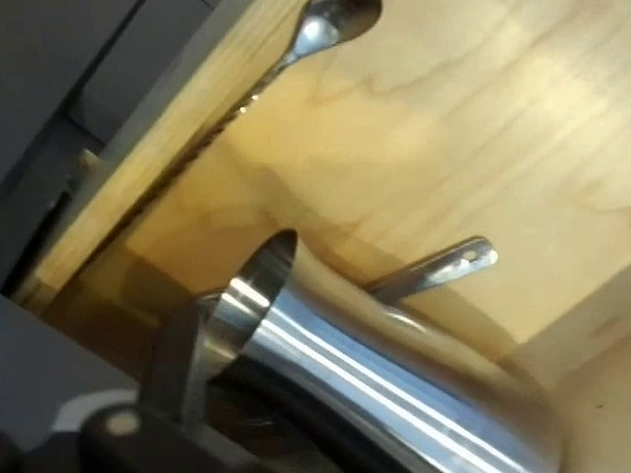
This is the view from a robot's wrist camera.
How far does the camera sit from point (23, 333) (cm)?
About 28.2 cm.
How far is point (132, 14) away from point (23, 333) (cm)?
About 29.7 cm.
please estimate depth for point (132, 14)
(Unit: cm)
About 52.4 cm.
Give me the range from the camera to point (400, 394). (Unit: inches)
About 14.7 in.
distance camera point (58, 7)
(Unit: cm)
About 45.7 cm.
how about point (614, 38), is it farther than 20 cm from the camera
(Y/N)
Y.
